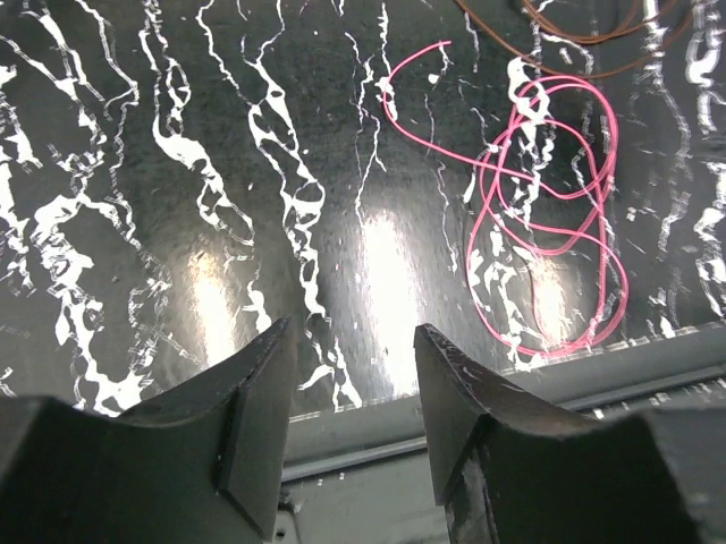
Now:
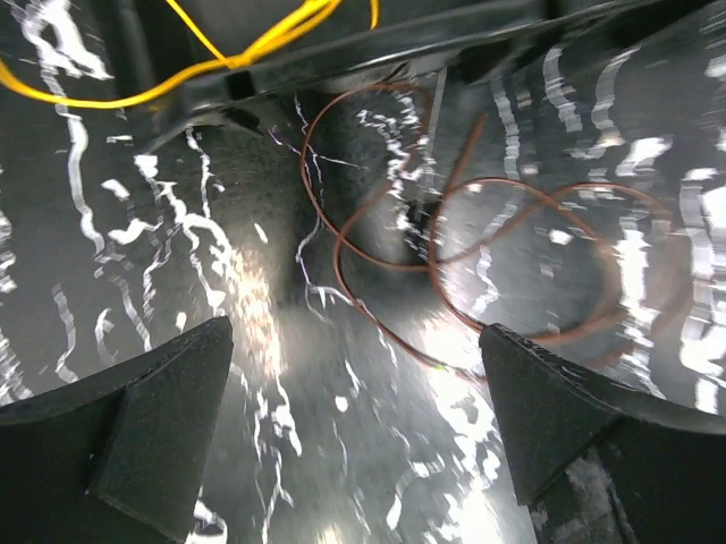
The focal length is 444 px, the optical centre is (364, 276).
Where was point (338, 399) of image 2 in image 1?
[431, 74]
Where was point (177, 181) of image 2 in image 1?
out of view
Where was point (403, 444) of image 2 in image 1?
[480, 122]
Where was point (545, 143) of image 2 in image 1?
out of view
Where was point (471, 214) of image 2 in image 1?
out of view
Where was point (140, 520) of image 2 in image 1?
on the gripper
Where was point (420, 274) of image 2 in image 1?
out of view
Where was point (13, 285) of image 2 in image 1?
out of view
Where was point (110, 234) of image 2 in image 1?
out of view
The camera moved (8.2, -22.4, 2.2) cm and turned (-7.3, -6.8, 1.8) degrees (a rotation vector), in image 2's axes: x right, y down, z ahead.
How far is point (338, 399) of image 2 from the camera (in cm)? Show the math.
In image 1: (431, 74)
Lens distortion: small
Without the rotation = (431, 74) rotated by (7.3, 6.8, -1.8) degrees = (485, -9)
Parallax in y = -9 - 399 = -408 px
Pixels from centre = -9 - 276 = -285 px
Depth = (focal length * move down - pixels from centre * move ahead) / parallax = (444 * (-22.4) - (-285) * 2.2) / (-408) = (-9945.6 - (-627)) / (-408) = -9318.6 / (-408) = 22.8 cm
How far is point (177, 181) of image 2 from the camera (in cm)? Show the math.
In image 1: out of view, so can't triangulate
Depth ~ 20.3 cm
